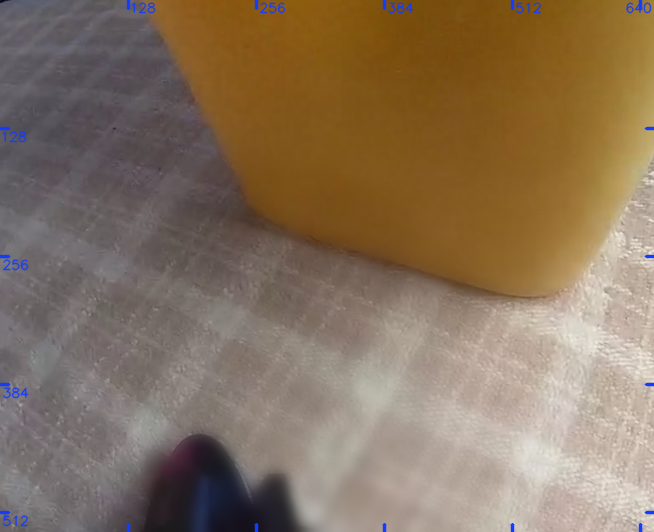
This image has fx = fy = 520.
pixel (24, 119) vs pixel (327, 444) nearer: Pixel (327, 444).
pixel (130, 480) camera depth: 5.0 inches.
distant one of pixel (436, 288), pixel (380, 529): Pixel (436, 288).
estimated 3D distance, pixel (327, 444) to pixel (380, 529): 1.0 inches.
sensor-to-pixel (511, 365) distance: 5.4 inches.
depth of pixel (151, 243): 6.8 inches.
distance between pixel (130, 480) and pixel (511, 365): 4.3 inches.
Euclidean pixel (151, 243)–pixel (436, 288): 3.8 inches.
